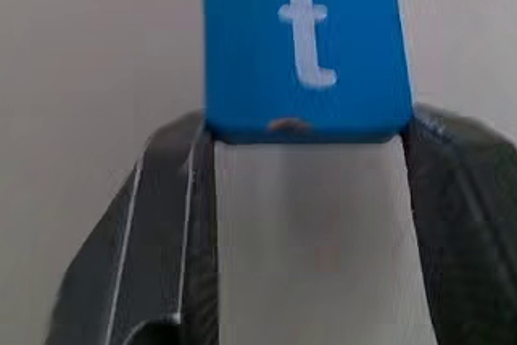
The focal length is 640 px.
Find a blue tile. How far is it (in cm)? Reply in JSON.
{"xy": [306, 63], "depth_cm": 9.6}
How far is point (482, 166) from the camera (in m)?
0.071
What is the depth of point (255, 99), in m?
0.094
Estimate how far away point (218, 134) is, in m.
0.093
